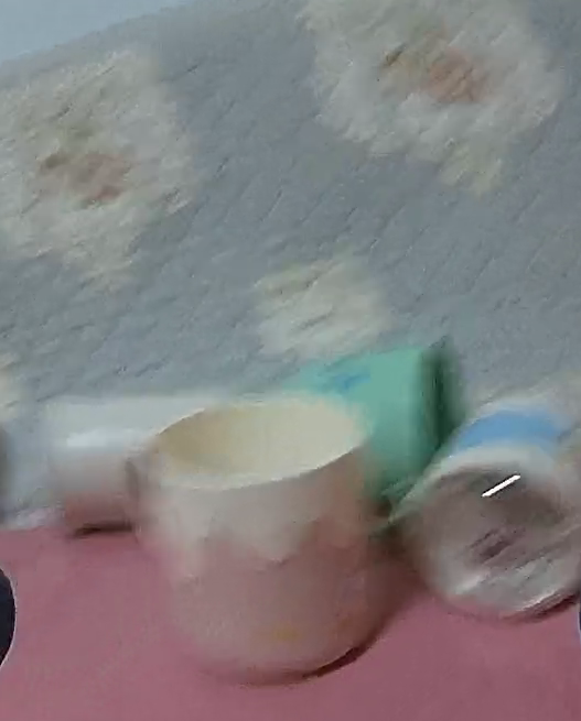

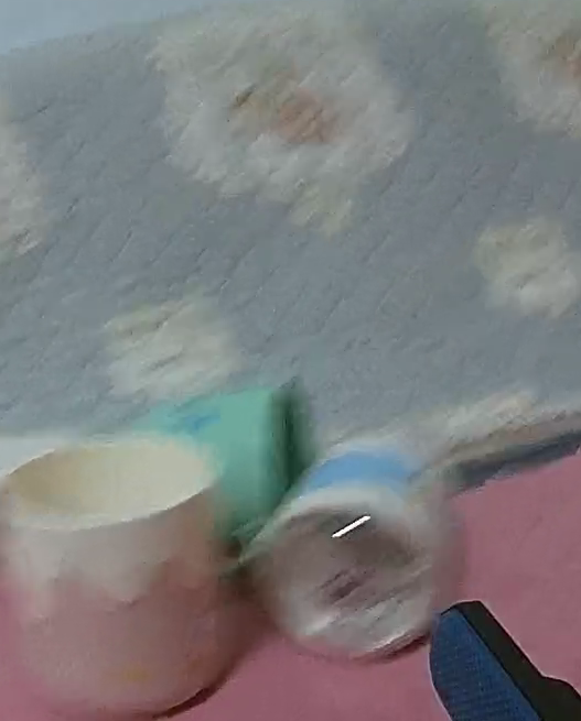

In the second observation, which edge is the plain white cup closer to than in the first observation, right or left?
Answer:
left
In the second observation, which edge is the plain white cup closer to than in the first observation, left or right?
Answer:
left
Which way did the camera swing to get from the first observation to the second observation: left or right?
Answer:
right
